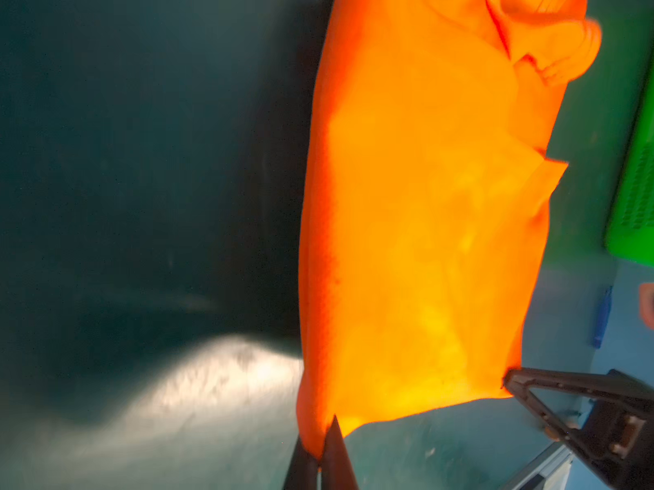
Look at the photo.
Q1. In terms of distance from the camera, does the point at column 543, row 306 exceed the point at column 574, row 327?
A: Yes
B: No
A1. B

Q2. How far off is the point at column 343, row 159 from whoever took this picture?
A: 16.8cm
B: 7.3cm
C: 11.0cm
A2. C

Q3. Which is nearer to us in this shot, the point at column 184, row 70 or the point at column 508, row 49?
A: the point at column 184, row 70
B: the point at column 508, row 49
A3. A

